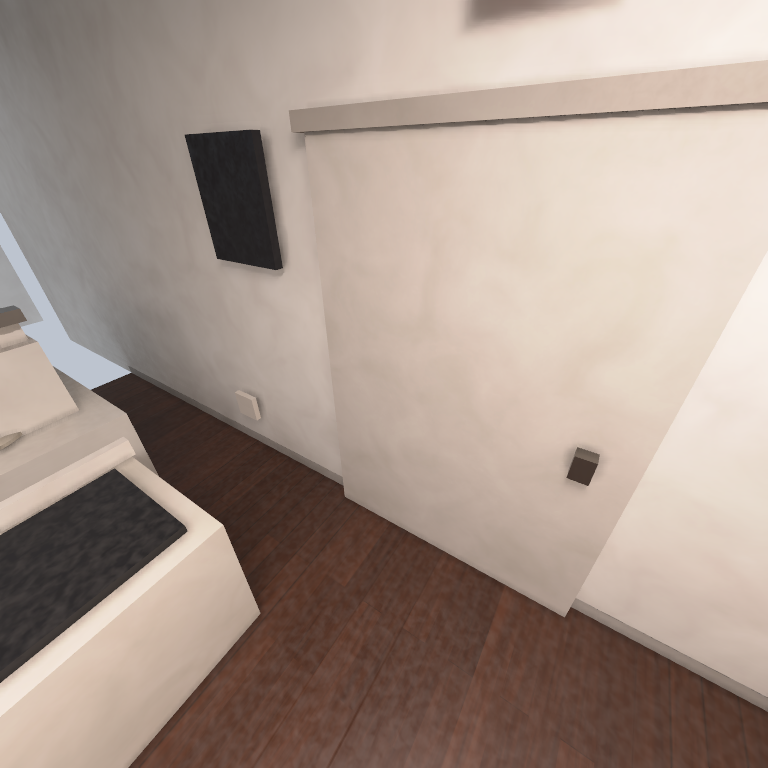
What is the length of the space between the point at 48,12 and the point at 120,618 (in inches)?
126.48

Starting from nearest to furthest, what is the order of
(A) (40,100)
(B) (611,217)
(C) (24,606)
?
(B) (611,217)
(C) (24,606)
(A) (40,100)

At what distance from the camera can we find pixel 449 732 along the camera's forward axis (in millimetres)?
1518

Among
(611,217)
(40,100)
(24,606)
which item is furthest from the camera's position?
(40,100)

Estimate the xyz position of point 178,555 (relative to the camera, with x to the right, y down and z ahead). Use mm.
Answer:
(-813, 678, 1389)

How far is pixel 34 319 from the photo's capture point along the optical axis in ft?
17.865

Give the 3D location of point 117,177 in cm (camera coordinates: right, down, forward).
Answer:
(-182.9, -141.7, 241.1)

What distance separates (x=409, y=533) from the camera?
2322 mm

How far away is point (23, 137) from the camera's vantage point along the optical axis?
288.9 centimetres

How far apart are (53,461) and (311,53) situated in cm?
244.5

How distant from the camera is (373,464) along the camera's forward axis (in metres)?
2.197

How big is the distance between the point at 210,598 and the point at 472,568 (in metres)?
1.428

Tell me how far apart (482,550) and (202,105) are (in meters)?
2.744

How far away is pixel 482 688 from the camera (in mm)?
1642

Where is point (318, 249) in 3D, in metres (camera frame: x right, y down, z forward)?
(-0.305, -0.627, 1.638)

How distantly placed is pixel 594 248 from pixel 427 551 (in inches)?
74.82

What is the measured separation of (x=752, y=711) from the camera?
1561 mm

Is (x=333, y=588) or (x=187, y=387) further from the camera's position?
(x=187, y=387)

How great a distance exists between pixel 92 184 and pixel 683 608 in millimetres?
4440

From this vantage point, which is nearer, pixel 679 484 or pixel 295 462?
pixel 679 484

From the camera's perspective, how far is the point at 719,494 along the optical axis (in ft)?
4.129

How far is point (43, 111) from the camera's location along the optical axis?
253.6 centimetres

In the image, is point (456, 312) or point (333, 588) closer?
point (456, 312)
